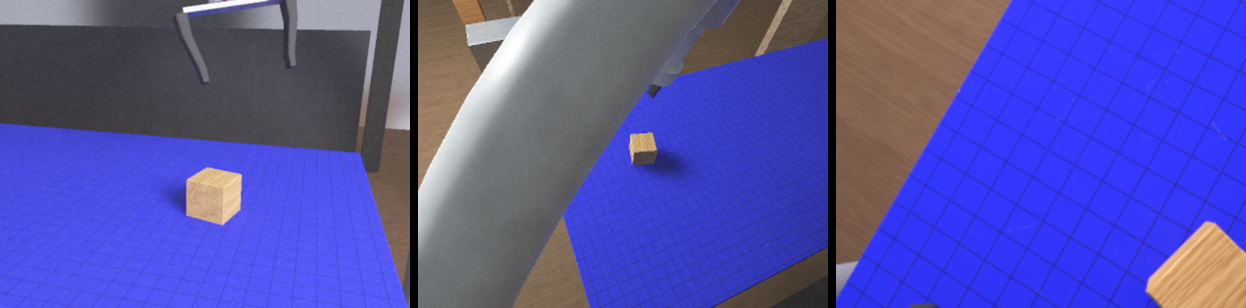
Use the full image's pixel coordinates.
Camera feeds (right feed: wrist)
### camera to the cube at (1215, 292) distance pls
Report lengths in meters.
About 0.250 meters from the camera.

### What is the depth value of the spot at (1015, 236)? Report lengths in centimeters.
Maybe 33.8 centimeters.

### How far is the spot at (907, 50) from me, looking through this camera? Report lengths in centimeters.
It's 144.4 centimeters away.

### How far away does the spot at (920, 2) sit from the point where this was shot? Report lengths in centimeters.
Close to 145.2 centimeters.

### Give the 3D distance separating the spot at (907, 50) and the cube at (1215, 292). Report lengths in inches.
It's about 52.8 inches.

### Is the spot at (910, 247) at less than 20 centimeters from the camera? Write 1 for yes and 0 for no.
0

